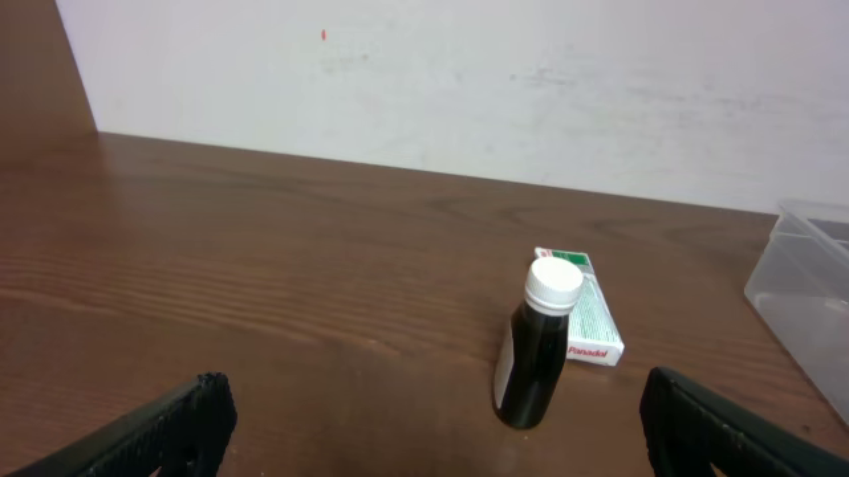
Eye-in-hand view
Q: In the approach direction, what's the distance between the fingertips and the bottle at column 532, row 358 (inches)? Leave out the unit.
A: 4.8
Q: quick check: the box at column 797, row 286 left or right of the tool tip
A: right
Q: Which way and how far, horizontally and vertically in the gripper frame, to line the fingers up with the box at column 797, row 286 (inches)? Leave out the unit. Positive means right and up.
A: [12.5, -4.9]
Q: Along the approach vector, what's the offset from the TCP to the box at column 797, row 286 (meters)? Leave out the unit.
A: 0.241
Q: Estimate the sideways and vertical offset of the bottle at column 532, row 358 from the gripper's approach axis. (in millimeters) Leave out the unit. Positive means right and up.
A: [61, -100]
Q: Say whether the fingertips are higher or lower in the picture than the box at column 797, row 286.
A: lower
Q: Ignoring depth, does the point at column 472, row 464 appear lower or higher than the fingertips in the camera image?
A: lower
